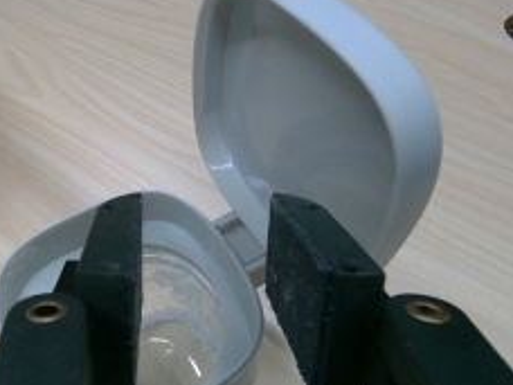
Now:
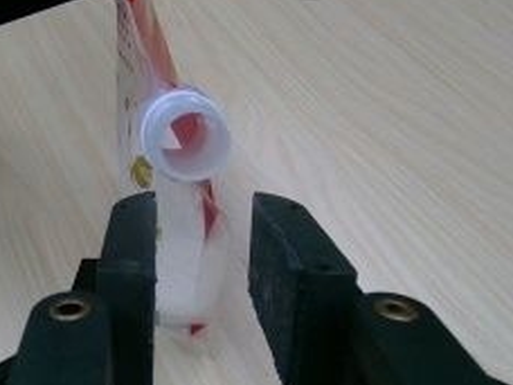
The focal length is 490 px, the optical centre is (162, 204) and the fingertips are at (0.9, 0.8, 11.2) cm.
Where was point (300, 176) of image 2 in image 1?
[28, 73]
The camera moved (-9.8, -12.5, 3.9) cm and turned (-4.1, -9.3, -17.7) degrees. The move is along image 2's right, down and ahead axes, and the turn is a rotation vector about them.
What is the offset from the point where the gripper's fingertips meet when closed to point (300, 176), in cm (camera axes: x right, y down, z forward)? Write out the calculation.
Same point in image 1: (28, 73)
Lens distortion: small
Without the rotation = (28, 73) rotated by (4.1, 9.3, 17.7) degrees = (158, 16)
Shift in y = 16 - 176 = -160 px
Pixels from centre = 16 - 204 = -188 px
Depth = (focal length * move down - pixels from centre * move ahead) / shift = (490 * (-12.5) - (-188) * 3.9) / (-160) = (-6125 - (-733.2)) / (-160) = -5391.8 / (-160) = 33.7 cm
Right of the camera = (x - centre x) * depth / focal length = (300 - 162) * 33.7 / 490 = 9.5 cm
Down from the camera = (y - centre y) * depth / focal length = (176 - 204) * 33.7 / 490 = -1.9 cm
Offset = (right, down, depth) - fingertips = (9.5, -1.9, 33.7) - (0.9, 0.8, 11.2) = (8.6, -2.7, 22.5) cm
Would closing now pinch that exact spot? no
